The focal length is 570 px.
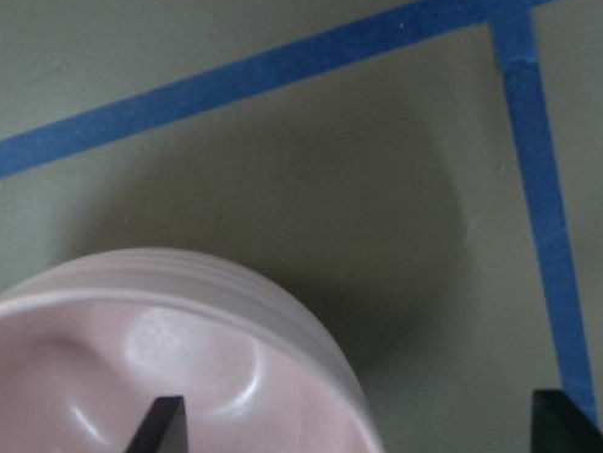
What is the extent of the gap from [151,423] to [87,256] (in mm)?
63

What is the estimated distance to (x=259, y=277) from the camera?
164 mm

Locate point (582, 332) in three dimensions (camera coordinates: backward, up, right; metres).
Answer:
(-0.179, -0.033, 0.089)

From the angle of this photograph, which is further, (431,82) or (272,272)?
(272,272)

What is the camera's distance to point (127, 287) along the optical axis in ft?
0.407

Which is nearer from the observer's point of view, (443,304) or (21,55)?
(21,55)

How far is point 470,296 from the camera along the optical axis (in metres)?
0.175

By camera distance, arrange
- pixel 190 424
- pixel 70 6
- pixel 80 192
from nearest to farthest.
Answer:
pixel 70 6, pixel 80 192, pixel 190 424

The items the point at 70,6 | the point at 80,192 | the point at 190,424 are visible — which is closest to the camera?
the point at 70,6

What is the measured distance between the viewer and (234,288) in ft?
0.448

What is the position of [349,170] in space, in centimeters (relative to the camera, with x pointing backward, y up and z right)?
(-15.9, 1.6, 1.3)

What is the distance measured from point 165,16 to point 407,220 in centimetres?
8.6

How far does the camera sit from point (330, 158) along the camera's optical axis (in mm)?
157

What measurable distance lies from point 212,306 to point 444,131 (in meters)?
0.078

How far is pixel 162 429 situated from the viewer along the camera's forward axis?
0.424 ft

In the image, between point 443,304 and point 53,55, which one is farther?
point 443,304

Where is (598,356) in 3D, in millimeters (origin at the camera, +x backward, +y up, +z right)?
(-183, -42, 96)

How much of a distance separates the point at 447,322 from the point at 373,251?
1.37 inches

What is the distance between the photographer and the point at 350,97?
150 mm

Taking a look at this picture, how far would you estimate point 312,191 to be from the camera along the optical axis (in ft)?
0.530

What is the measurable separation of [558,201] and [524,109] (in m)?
0.030

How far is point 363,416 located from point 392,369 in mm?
66

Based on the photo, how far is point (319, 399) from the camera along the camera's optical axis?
0.532ft
